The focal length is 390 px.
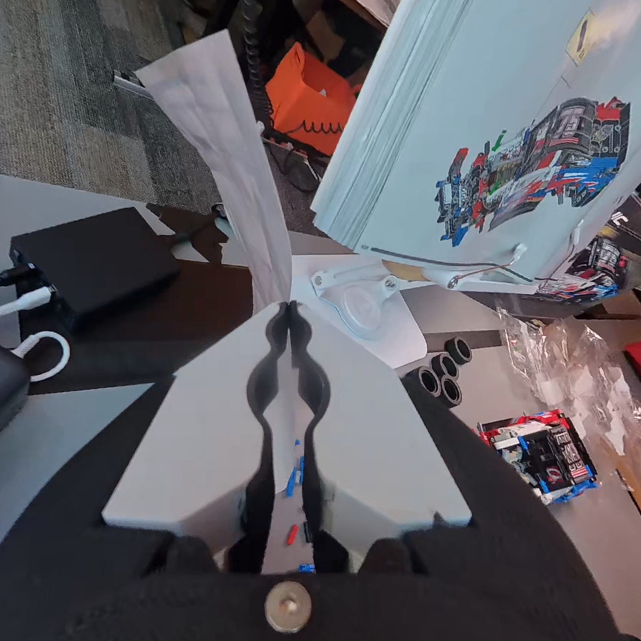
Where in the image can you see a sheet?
[229, 160]

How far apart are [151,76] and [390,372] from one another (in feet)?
0.349

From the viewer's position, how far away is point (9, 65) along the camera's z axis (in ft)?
3.839

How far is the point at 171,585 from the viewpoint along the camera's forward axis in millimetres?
49

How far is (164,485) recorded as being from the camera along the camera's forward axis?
66mm

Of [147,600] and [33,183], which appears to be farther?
[33,183]

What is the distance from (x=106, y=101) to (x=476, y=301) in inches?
55.98

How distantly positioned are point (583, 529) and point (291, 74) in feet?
6.533

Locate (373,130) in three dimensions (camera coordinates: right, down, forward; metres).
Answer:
(0.027, -0.101, 0.218)

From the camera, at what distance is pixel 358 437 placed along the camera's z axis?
7.9 centimetres

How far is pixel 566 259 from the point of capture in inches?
16.07

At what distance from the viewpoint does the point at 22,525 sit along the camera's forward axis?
5.8 cm

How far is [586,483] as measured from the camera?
57.3 centimetres

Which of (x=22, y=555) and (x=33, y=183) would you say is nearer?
(x=22, y=555)

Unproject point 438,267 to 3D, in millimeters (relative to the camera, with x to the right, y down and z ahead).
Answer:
(86, -37, 297)

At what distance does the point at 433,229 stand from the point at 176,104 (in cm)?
19.1

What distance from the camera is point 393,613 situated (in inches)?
1.90
